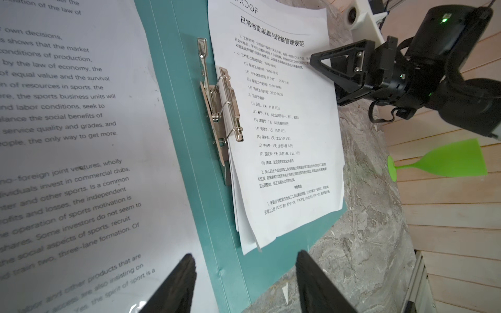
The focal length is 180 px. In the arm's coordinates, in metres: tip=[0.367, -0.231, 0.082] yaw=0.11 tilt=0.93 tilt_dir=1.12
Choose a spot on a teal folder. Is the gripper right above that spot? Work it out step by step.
Teal folder: pixel (174, 21)
Where the gripper would land: (197, 246)
Error right in the image ≈ -0.039 m
Error up in the image ≈ 0.193 m
Image right, in the arm's axes = (cos(yaw), sin(yaw)) = (cos(0.11), sin(0.11)) = (0.994, 0.110)
Image up, in the arm's axes = (-sin(yaw), cos(yaw)) = (-0.110, 0.994)
Move = error right × image right + error up × image up = -0.039 × (0.994, 0.110) + 0.193 × (-0.110, 0.994) = (-0.060, 0.188) m
Goal = tip + move = (0.367, -0.231) + (-0.060, 0.188) = (0.307, -0.043) m
Length of the move = √((-0.060)² + 0.188²) = 0.197 m
Lined up (within 0.02 m)? 0.197 ≥ 0.02, so no
